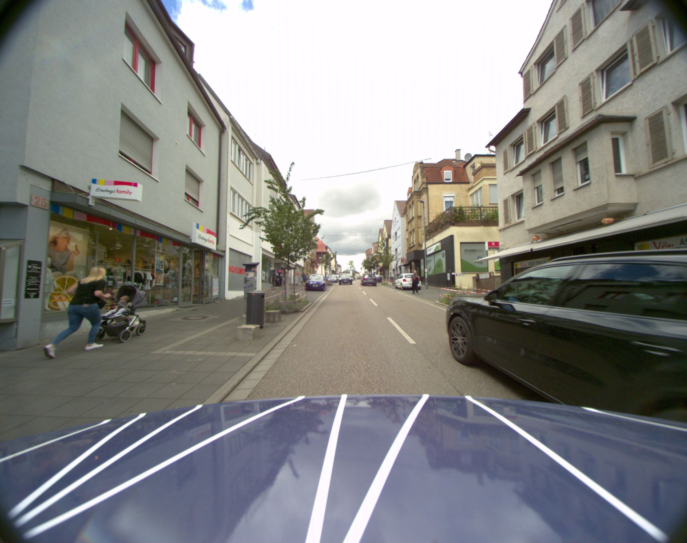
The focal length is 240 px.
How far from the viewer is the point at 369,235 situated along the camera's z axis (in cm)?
4531

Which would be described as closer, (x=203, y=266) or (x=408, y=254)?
(x=203, y=266)

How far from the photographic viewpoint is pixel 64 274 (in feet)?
21.2

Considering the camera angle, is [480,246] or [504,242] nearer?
[504,242]

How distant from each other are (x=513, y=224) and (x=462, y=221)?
784cm

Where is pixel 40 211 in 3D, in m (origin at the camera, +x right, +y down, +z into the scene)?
(-6.18, -1.27, 4.90)

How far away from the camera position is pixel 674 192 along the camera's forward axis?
6663 mm

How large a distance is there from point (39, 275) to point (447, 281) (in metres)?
22.5

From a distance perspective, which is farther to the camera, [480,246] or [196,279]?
[480,246]

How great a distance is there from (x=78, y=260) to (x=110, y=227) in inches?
59.2

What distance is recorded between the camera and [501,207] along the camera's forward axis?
46.1ft

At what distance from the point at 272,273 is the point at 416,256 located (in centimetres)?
1650

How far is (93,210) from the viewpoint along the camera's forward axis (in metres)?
5.56

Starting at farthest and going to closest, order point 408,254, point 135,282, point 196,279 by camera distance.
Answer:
1. point 408,254
2. point 196,279
3. point 135,282

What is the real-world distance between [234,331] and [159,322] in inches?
116

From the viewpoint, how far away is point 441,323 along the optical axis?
803cm

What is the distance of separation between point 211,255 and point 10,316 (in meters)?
7.66

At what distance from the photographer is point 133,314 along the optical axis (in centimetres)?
544

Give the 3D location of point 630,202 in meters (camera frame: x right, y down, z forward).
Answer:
(8.93, -2.23, 7.53)

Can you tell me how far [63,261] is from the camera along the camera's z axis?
6.44 metres

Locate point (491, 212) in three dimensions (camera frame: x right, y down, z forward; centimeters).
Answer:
(1253, -526, 2064)

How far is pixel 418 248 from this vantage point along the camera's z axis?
93.4 ft

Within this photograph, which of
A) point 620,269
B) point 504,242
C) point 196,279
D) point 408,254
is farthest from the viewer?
point 408,254
